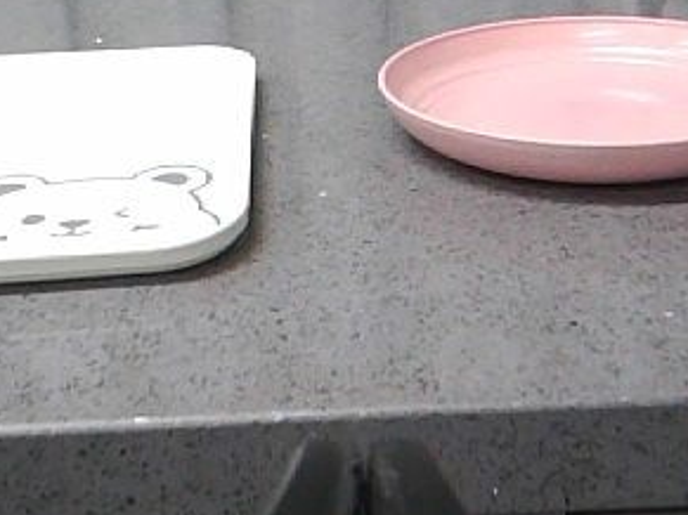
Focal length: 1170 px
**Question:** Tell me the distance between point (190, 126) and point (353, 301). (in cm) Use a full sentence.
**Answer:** Measured in 3D, the distance from point (190, 126) to point (353, 301) is 19.2 cm.

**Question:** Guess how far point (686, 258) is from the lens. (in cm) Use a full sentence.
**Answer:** From where the picture was taken, point (686, 258) is about 42.1 cm away.

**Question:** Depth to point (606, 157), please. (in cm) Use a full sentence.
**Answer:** Point (606, 157) appears at a camera distance of 45.2 cm.

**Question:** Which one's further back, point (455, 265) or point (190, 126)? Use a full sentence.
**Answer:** Given point (455, 265) and point (190, 126), the farther one from the lens is point (190, 126).

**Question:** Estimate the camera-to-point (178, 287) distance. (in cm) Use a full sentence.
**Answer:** Measured from the camera, point (178, 287) is 42.0 cm away.

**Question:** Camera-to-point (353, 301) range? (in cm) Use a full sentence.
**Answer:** In camera coordinates, point (353, 301) has a depth of 40.4 cm.

